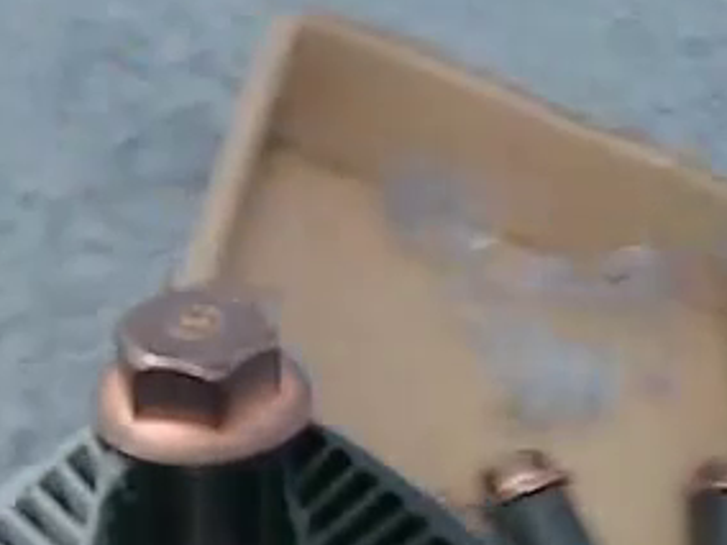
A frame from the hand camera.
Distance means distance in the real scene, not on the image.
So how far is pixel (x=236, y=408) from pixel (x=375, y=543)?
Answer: about 0.7 inches
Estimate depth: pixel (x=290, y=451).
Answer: about 4.3 inches
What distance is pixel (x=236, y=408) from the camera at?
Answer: about 4.2 inches
